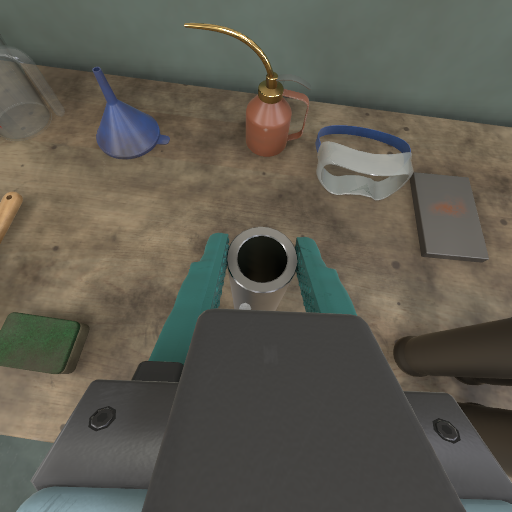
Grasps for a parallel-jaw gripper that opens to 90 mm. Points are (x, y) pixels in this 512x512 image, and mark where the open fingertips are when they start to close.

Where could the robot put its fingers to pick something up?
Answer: [[95, 93], [118, 87]]

